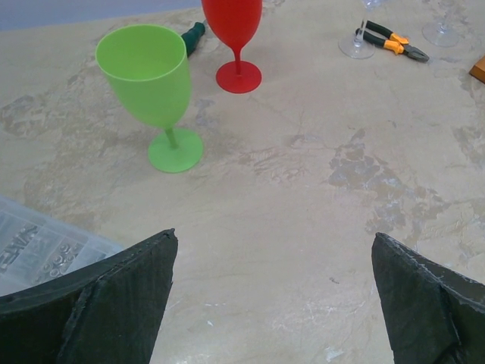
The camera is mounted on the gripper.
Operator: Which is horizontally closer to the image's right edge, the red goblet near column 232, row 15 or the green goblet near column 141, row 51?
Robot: the red goblet
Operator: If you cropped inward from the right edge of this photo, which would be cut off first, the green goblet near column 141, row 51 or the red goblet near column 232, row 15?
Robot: the red goblet
